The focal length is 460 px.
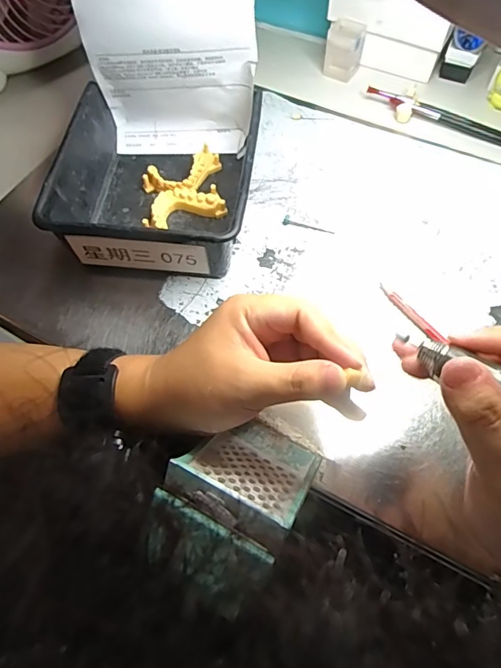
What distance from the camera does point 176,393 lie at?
27.1cm

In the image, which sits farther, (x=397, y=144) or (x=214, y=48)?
(x=397, y=144)

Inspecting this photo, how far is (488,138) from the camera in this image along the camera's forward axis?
18.81 inches

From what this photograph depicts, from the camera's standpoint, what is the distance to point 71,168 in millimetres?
396

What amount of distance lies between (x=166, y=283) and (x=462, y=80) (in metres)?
0.418

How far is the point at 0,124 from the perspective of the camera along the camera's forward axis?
1.769ft

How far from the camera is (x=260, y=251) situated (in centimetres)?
41.8

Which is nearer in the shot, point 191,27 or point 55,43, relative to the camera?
point 191,27

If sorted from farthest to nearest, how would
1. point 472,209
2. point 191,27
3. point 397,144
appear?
1. point 397,144
2. point 472,209
3. point 191,27

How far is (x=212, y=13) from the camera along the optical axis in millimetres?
375

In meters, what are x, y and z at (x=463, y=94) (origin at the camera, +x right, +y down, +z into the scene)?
(0.238, -0.268, 0.519)

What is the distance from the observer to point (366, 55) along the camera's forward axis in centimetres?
55.7

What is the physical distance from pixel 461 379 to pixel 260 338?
0.384 feet

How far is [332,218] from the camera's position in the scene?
0.436 metres

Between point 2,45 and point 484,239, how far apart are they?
536 mm

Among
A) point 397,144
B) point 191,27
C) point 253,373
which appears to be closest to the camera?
point 253,373

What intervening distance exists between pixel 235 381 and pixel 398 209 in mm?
271

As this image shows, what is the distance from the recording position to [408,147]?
481 mm

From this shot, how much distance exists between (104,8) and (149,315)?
0.254 metres

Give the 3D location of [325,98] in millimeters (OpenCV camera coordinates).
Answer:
(85, -265, 522)

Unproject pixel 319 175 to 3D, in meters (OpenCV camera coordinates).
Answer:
(0.069, -0.158, 0.463)

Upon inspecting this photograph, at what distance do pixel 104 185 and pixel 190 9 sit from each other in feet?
0.554

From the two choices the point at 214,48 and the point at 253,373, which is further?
the point at 214,48
